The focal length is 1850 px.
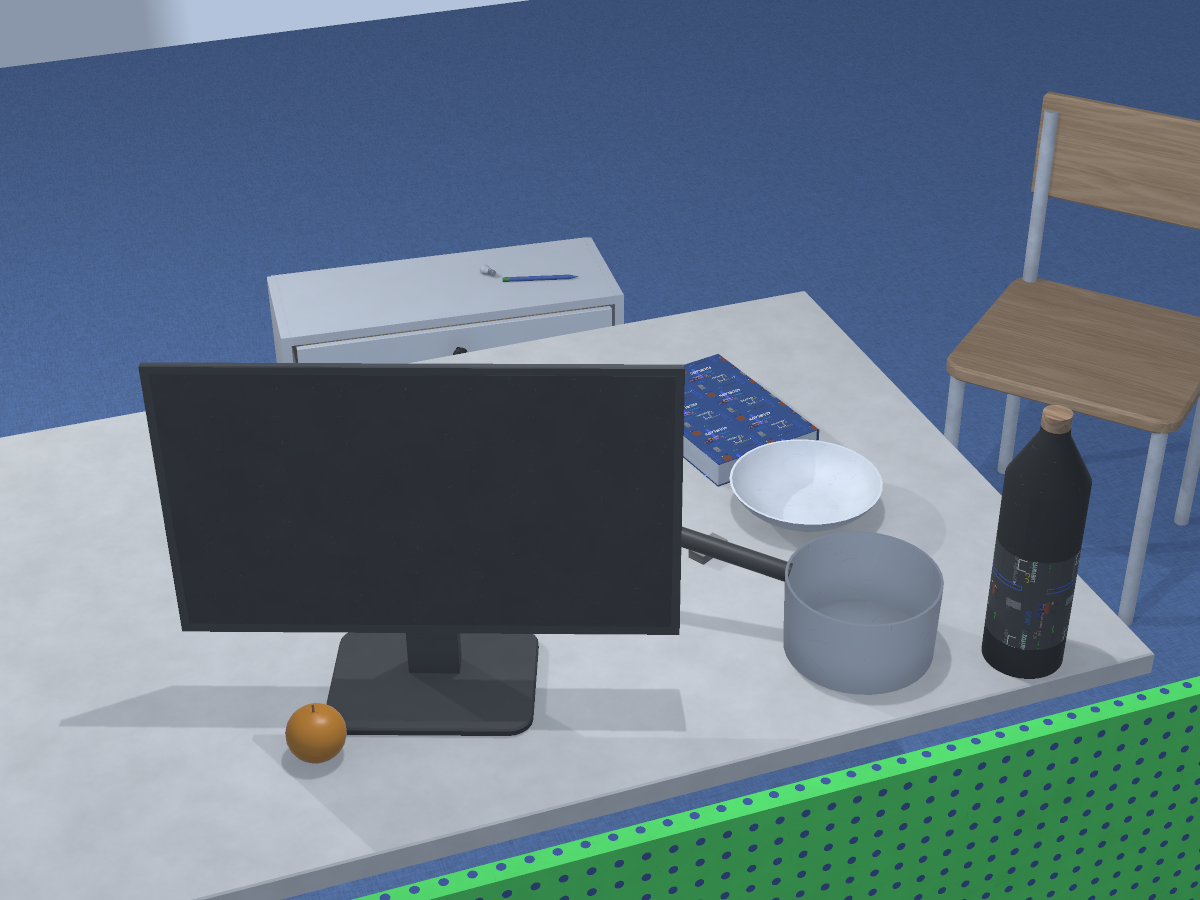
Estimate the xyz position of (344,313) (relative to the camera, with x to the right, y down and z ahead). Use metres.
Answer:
(-0.470, -0.251, 3.405)

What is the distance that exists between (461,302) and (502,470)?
1634 millimetres

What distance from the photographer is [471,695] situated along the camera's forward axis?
6.443 ft

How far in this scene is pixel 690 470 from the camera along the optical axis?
7.679 feet

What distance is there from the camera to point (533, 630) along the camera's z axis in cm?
194.8

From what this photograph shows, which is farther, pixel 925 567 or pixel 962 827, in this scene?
pixel 925 567

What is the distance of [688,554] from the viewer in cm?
218.3

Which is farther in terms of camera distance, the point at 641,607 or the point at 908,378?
the point at 908,378

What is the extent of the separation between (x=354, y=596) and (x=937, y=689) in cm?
62.9

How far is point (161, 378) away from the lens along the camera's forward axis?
1.788m

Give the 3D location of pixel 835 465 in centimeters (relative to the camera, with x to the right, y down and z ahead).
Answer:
(29.4, 1.9, 230.9)

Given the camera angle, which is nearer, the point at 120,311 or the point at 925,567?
the point at 925,567

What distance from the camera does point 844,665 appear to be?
1.957m

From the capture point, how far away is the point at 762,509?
7.403 ft

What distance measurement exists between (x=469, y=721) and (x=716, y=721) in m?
0.259

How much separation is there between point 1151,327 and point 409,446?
212.7 cm

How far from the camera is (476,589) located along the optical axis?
1.920m

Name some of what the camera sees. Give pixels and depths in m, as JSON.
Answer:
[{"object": "bottle", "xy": [1037, 552], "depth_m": 1.905}, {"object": "pot", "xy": [850, 594], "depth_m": 2.105}]
